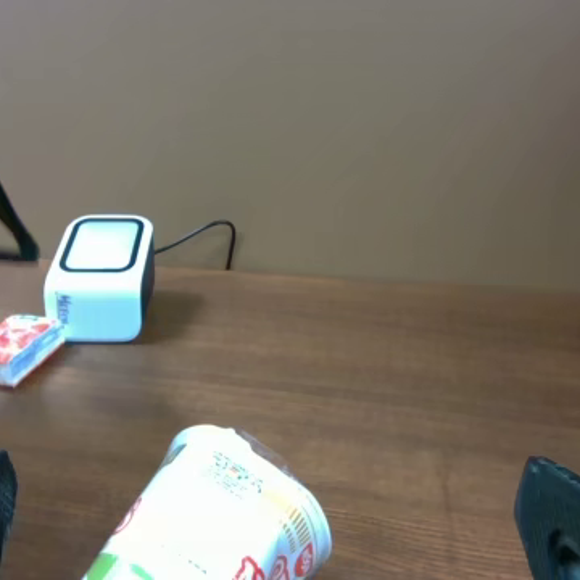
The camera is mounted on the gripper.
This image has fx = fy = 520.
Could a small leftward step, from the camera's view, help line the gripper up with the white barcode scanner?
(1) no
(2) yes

2

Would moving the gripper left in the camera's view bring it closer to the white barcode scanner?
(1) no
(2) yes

2

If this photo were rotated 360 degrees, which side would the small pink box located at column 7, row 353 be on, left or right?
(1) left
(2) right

1

